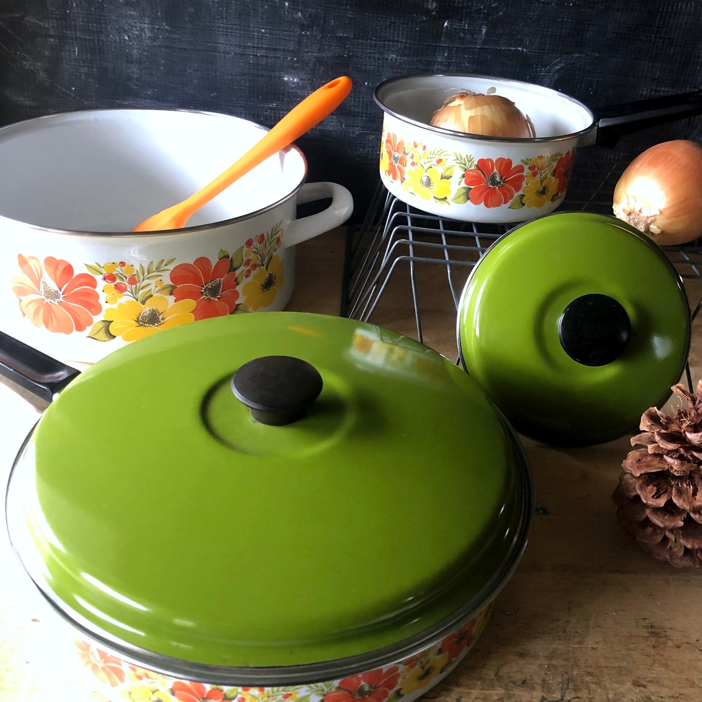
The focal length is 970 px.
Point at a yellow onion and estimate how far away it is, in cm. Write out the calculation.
Pixel: (482, 116)
Opposite edges: (437, 110), (533, 126)
Span in the image = sqrt((533 - 437)**2 + (126 - 110)**2) = 97 px
Actual span ~ 6.7 cm
Depth = focal length * actual span / span in the image = 970 * 6.7 / 97 = 67.0 cm
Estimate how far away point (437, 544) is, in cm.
46.1
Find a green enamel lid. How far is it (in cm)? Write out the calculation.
Pixel: (268, 498)
Opposite edges: (8, 509), (528, 484)
Span in the image = sqrt((528 - 8)**2 + (509 - 484)**2) = 521 px
Actual span ~ 25.3 cm
Depth = focal length * actual span / span in the image = 970 * 25.3 / 521 = 47.1 cm
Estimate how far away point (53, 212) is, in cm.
81.3
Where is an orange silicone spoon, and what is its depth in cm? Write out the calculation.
Pixel: (256, 154)
Opposite edges: (132, 230), (349, 82)
Span in the image = sqrt((349 - 132)**2 + (230 - 82)**2) = 263 px
Actual span ~ 19.9 cm
Depth = focal length * actual span / span in the image = 970 * 19.9 / 263 = 73.4 cm
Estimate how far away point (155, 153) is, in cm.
82.2
